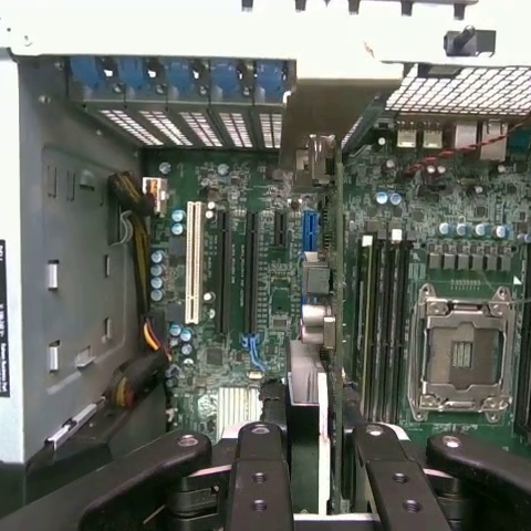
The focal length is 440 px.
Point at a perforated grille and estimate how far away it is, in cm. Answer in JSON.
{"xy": [481, 91], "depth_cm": 23.4}
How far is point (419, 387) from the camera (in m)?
0.32
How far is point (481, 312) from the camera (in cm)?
31.6
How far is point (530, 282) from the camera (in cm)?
31.2
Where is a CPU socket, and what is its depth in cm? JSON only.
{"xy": [459, 358], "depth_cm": 32.0}
